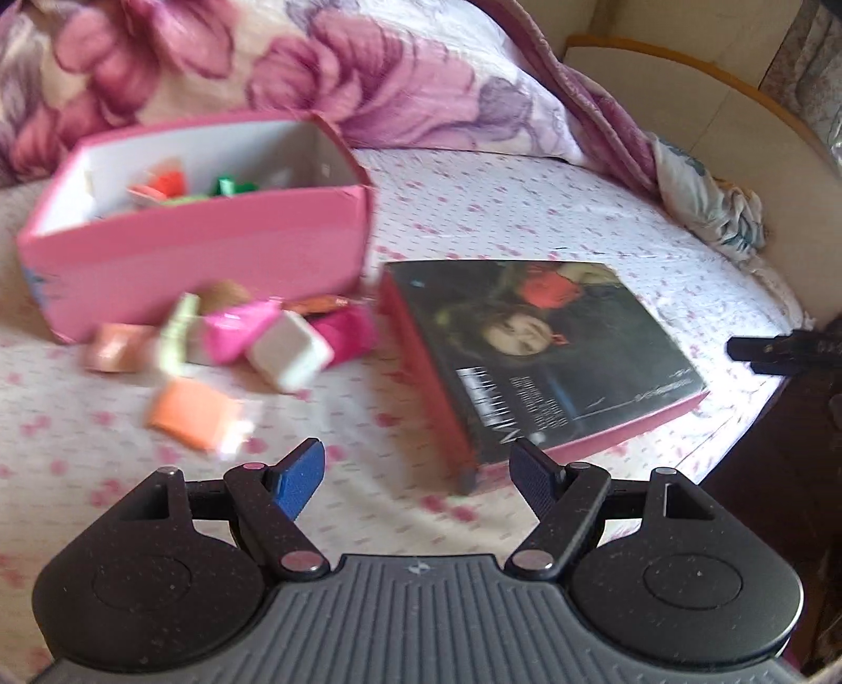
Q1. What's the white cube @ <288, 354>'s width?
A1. Around 5.0 centimetres

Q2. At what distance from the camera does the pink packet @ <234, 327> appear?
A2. Around 25.3 centimetres

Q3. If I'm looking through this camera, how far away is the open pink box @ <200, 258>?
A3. Around 24.9 centimetres

